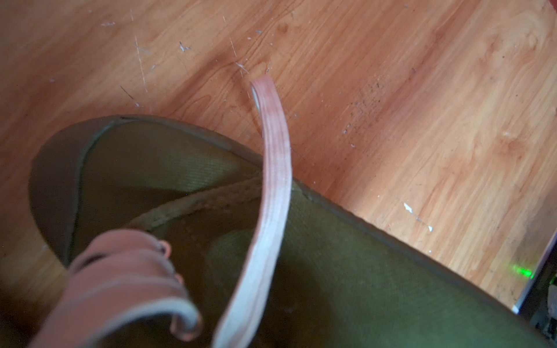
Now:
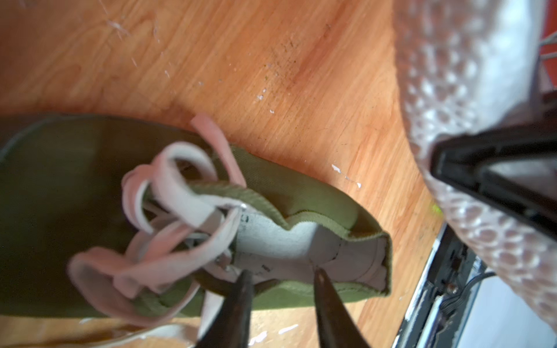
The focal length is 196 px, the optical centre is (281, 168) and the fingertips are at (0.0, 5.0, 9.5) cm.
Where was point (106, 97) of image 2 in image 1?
[224, 121]
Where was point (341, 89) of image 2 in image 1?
[421, 130]
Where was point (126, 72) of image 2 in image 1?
[241, 102]
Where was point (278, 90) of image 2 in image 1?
[360, 126]
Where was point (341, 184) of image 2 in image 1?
[412, 224]
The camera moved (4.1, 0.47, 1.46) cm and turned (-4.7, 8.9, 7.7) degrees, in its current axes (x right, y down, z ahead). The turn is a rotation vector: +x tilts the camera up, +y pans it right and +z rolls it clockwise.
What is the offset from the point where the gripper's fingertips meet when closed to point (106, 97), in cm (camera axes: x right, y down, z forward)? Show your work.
Same point in image 1: (224, 121)
Lens distortion: small
Without the rotation = (224, 121) rotated by (4.7, -8.9, -7.7) degrees = (180, 111)
Parallax in x = 180 - 106 = 74 px
Pixels from centre = 180 - 281 = -101 px
Depth = (focal length * move right - pixels from centre * move ahead) / parallax = (196 * 4.1 - (-101) * 1.46) / 74 = (803.6 - (-147.46)) / 74 = 951.06 / 74 = 12.9 cm
Right of the camera ≈ -11.6 cm
Down from the camera ≈ -4.4 cm
From the fingertips = (right, down, depth) - fingertips = (-11.6, -4.4, 12.9) - (0.0, 5.0, 9.5) = (-11.6, -9.4, 3.4) cm
Is that point where the fingertips would close? no
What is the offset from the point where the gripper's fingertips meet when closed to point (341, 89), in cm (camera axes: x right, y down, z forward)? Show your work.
Same point in image 1: (421, 130)
Lens distortion: small
Without the rotation = (421, 130) rotated by (4.7, -8.9, -7.7) degrees = (375, 102)
Parallax in x = 375 - 341 = 34 px
Pixels from centre = 375 - 281 = 94 px
Depth = (focal length * move right - pixels from centre * move ahead) / parallax = (196 * 4.1 - 94 * 1.46) / 34 = (803.6 - 137.24) / 34 = 666.36 / 34 = 19.6 cm
Right of the camera ≈ 6.0 cm
Down from the camera ≈ -7.4 cm
From the fingertips = (right, down, depth) - fingertips = (6.0, -7.4, 19.6) - (0.0, 5.0, 9.5) = (6.0, -12.4, 10.1) cm
Is that point where the fingertips would close? no
